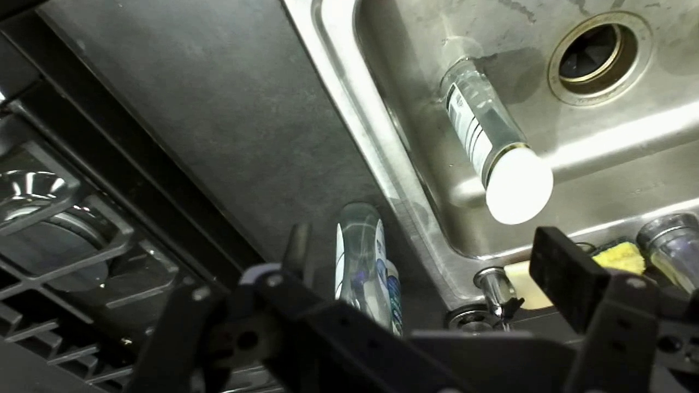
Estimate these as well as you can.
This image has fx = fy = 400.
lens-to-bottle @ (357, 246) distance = 41.2 cm
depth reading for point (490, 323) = 57.2 cm
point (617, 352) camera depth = 8.1 cm
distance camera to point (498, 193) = 33.0 cm
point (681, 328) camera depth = 10.9 cm
